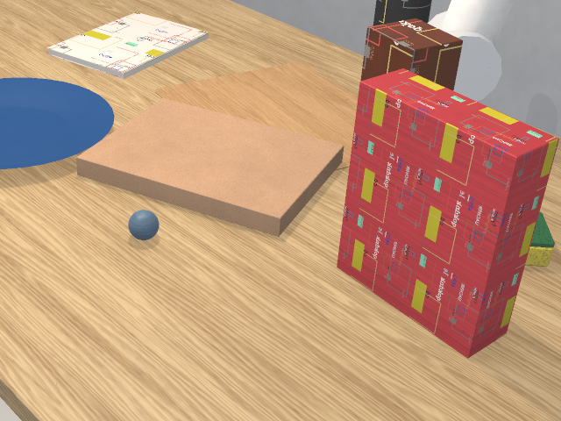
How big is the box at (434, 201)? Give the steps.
Physical size ≈ 21.2 cm
Edge pixels: (404, 313), (463, 96)
Apparent size = √((463 − 404)² + (313 − 96)²) = 225 px
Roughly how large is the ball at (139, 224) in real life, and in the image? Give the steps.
Physical size ≈ 3.0 cm
Edge pixels: (128, 224), (158, 224)
Apparent size = 158 − 128 = 30 px
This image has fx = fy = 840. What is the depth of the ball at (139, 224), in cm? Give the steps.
Depth = focal length × physical size / apparent size = 840 × 3.0 / 30 = 84.0 cm
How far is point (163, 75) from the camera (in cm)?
123.4
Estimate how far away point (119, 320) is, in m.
0.762
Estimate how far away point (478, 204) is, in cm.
68.5
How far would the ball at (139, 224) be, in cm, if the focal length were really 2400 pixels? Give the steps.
Depth = focal length × physical size / apparent size = 2400 × 3.0 / 30 = 240.0 cm
